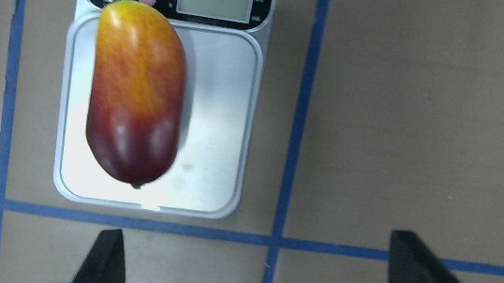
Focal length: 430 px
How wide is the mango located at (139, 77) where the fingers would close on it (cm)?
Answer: 5.7 cm
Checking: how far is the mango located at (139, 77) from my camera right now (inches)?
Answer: 10.0 in
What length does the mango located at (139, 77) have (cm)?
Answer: 10.8 cm
